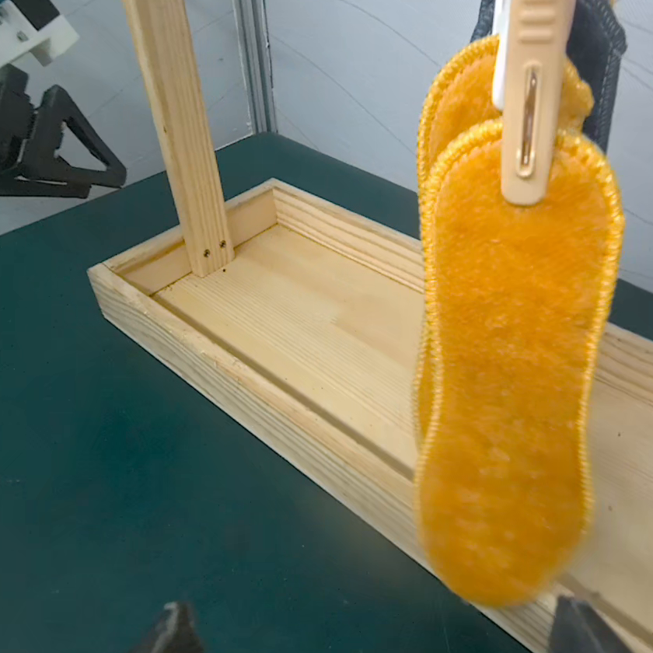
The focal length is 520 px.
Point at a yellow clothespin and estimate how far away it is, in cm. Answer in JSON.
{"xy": [518, 12], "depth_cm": 13.3}
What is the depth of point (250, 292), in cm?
56.3
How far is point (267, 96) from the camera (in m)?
0.877
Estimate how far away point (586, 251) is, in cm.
15.9
